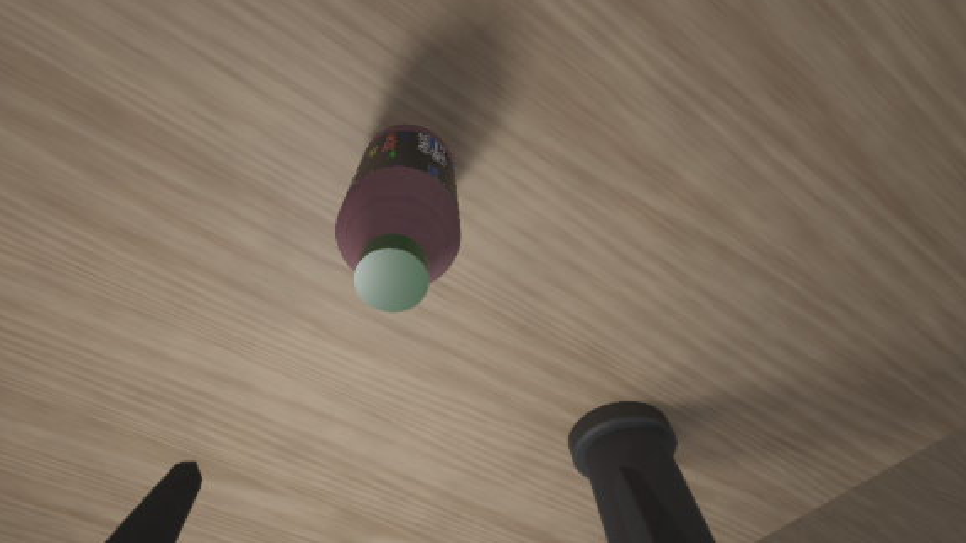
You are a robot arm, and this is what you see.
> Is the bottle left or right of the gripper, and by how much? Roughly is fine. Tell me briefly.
Looks like 10 mm to the left.
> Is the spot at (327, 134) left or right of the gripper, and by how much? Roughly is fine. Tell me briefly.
Looks like 63 mm to the left.
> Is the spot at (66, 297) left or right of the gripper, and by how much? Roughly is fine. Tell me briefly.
Looks like 273 mm to the left.
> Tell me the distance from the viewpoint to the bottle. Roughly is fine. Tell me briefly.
Somewhere near 201 mm.
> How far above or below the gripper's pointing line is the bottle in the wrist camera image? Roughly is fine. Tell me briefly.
Looks like 21 mm up.
